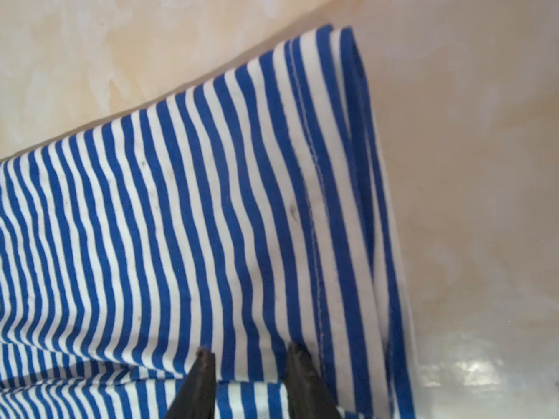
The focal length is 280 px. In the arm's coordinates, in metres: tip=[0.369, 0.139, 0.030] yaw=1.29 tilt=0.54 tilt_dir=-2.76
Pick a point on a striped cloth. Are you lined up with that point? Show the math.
Striped cloth: at (198, 223)
Where the gripper would land: (255, 349)
Gap right in the picture ~ -0.025 m
Gap up in the picture ~ 0.042 m
Picture right, in the arm's axes = (cos(yaw), sin(yaw)) = (cos(1.29), sin(1.29)) = (0.277, 0.961)
Picture up, in the arm's axes = (-sin(yaw), cos(yaw)) = (-0.961, 0.277)
Move = gap right * picture right + gap up * picture up = -0.025 * (0.277, 0.961) + 0.042 * (-0.961, 0.277) = (-0.047, -0.012) m
New position = tip + move = (0.369, 0.139) + (-0.047, -0.012) = (0.322, 0.127) m
Length of the move = sqrt((-0.047)**2 + (-0.012)**2) = 0.049 m
Lined up (within 0.02 m)? 0.049 >= 0.02, so no
